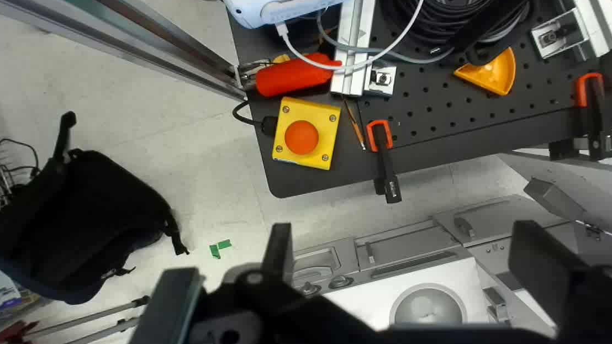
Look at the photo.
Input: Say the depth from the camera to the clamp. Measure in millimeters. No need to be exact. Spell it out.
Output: Five hundred seventeen millimetres.
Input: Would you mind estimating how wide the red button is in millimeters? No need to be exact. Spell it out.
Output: Thirty-nine millimetres.
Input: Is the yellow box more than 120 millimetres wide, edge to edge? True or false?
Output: False.
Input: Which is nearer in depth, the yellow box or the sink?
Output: The yellow box.
